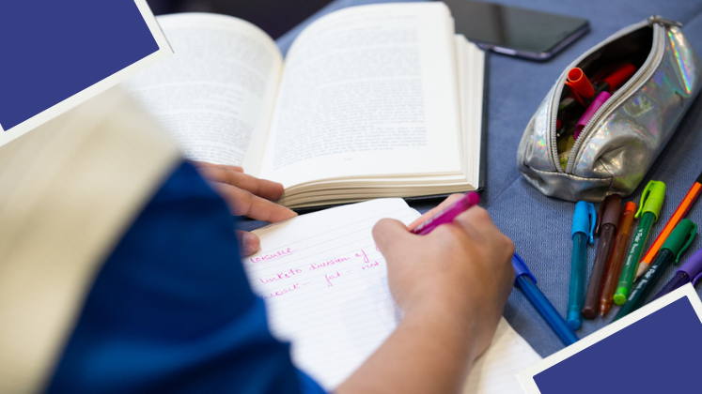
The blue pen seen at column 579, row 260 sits 0.612 meters from the camera.
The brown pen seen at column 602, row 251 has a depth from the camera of 0.609 meters.
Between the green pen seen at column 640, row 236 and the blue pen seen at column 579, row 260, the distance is 0.059 meters.
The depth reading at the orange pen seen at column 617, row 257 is 0.605 meters.
